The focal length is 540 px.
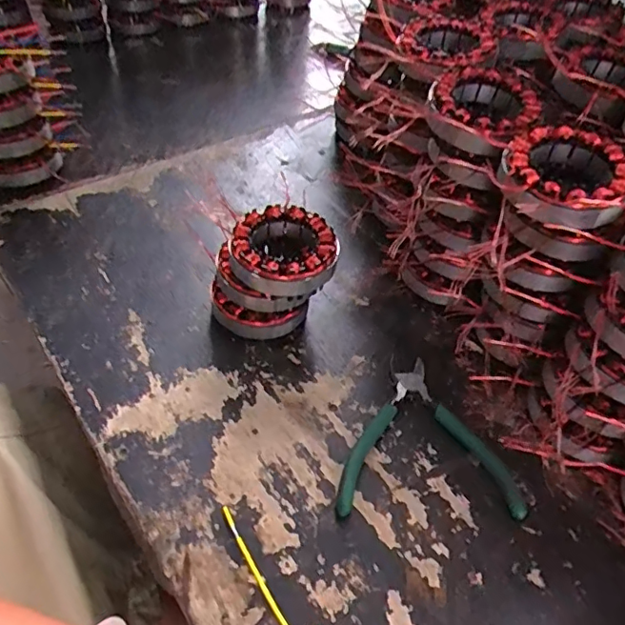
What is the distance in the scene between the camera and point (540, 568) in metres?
0.36

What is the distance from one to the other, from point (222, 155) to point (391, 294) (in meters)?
0.29

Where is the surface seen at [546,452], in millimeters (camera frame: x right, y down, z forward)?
(173, 104, 398)

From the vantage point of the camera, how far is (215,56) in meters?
0.94

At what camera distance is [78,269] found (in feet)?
1.67

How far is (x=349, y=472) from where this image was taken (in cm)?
39.0

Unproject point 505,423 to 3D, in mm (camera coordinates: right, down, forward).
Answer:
(158, 91, 441)

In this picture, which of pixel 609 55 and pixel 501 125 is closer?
pixel 501 125

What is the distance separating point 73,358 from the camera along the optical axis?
450 millimetres

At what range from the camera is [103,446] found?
0.40m

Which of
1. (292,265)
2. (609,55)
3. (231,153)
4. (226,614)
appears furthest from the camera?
(231,153)

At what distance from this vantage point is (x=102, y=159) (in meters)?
0.63

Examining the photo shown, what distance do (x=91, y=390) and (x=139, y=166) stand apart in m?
0.32

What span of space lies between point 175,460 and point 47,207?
340 mm

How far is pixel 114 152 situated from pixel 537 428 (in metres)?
0.54

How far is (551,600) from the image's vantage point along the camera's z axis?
1.142 ft

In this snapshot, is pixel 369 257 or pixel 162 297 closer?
pixel 162 297

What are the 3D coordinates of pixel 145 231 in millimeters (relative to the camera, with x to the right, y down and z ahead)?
(-173, -83, 555)

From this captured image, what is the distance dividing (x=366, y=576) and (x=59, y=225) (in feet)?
1.48

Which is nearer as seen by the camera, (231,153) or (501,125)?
(501,125)

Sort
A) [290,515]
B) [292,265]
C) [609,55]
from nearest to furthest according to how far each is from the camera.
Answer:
[290,515], [292,265], [609,55]

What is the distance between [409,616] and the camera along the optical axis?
334 millimetres

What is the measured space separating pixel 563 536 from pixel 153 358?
0.34m
